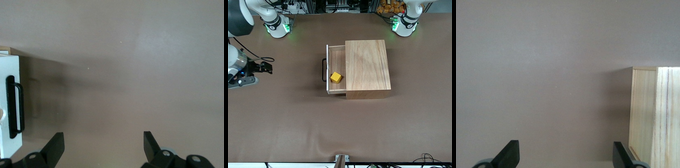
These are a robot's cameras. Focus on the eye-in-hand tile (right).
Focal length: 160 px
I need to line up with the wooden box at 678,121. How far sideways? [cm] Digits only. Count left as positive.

-30.0

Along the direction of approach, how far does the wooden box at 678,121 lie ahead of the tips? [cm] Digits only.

28.3

